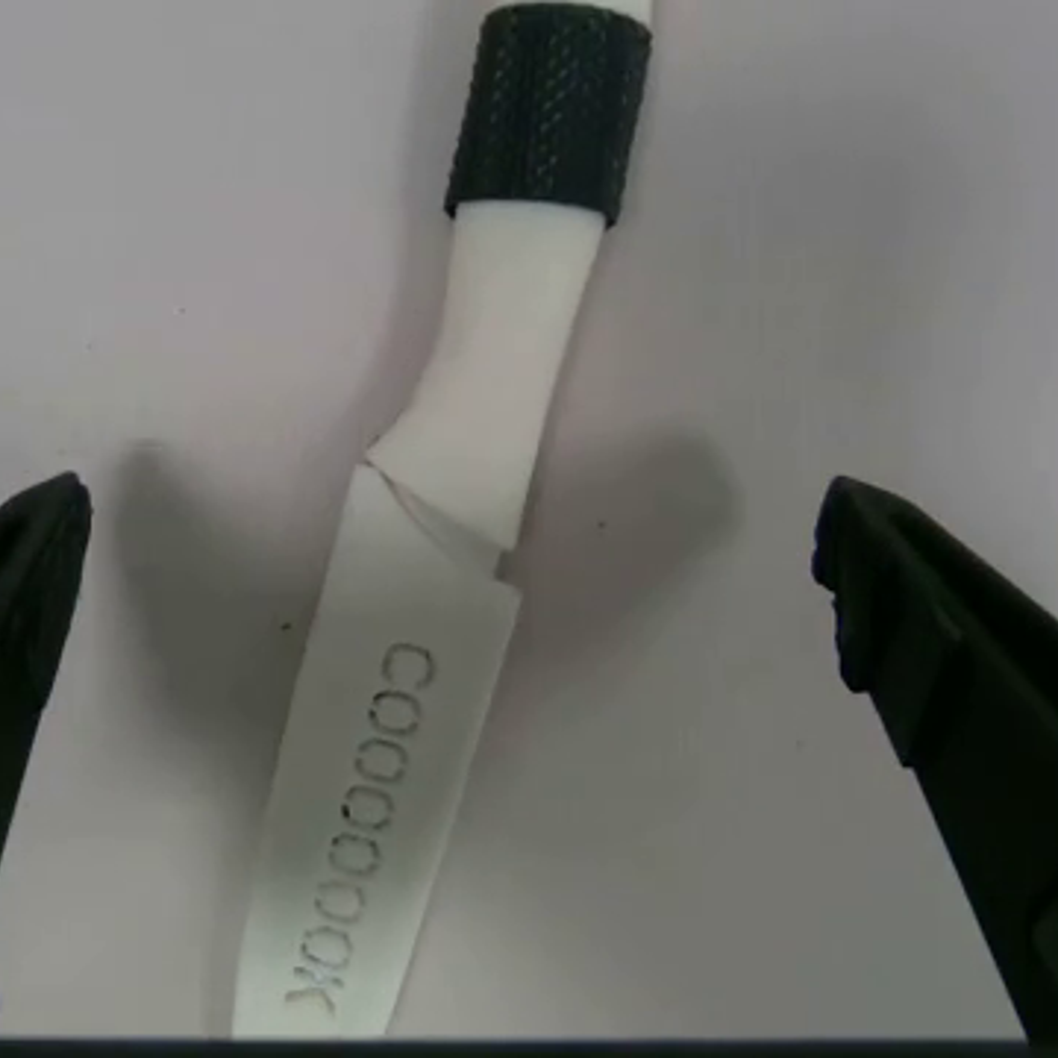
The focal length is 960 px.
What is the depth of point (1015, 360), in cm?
12.8
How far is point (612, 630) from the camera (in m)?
0.13
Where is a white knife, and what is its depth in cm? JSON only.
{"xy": [451, 662], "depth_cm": 12.8}
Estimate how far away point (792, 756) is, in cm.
13.4
